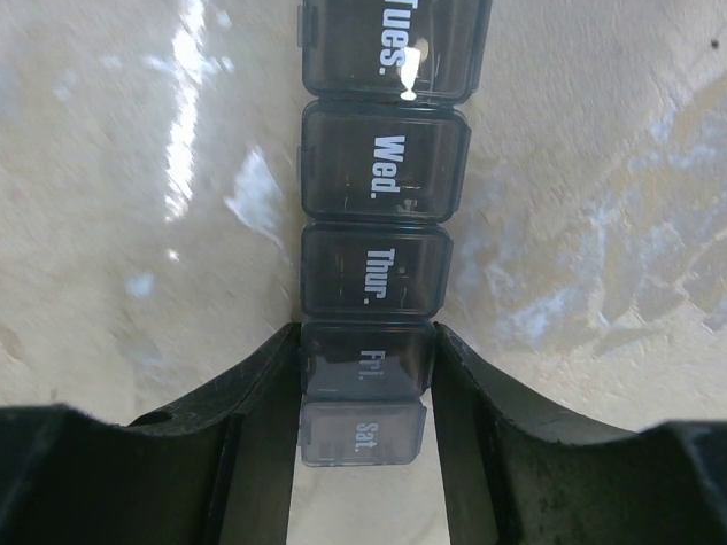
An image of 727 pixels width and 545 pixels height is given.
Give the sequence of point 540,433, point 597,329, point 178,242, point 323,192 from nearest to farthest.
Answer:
1. point 540,433
2. point 323,192
3. point 178,242
4. point 597,329

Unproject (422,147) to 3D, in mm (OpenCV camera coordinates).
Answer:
(15, -31, 113)

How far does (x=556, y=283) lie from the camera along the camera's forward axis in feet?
0.494

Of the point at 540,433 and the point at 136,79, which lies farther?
the point at 136,79

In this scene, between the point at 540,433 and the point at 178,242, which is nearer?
the point at 540,433

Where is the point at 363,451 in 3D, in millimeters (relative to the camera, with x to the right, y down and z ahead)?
(0, 56, 140)

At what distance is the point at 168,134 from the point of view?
123 mm

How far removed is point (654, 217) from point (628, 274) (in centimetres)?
2.1

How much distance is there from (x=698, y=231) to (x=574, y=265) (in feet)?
0.138

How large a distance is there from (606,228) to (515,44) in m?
0.065

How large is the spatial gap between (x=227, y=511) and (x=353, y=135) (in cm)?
8.4

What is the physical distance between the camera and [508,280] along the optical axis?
0.149 metres

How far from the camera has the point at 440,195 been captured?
0.117 metres

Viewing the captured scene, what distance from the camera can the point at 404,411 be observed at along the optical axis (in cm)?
13.7

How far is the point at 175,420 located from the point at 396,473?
0.447 ft

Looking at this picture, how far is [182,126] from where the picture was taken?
0.122 m

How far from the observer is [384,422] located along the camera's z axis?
0.450ft

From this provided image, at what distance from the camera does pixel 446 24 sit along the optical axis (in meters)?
0.104

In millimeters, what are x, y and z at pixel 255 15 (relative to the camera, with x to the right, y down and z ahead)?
(-27, -64, 112)

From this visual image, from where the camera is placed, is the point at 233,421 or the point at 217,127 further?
the point at 217,127

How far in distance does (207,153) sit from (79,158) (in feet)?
0.113

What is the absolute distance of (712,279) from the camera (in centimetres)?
15.4

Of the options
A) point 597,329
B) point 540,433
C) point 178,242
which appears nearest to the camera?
point 540,433
